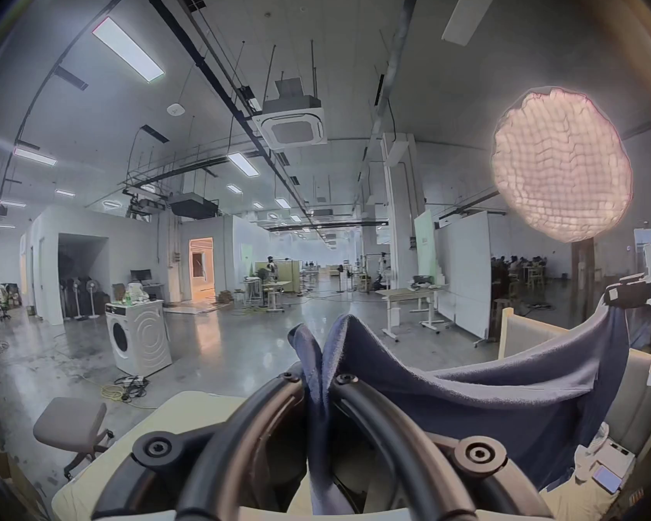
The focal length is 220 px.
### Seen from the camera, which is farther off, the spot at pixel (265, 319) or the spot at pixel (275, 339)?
spot at pixel (265, 319)

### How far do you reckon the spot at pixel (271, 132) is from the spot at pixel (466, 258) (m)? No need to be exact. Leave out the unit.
3.6

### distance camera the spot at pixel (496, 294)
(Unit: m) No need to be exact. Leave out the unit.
3.2

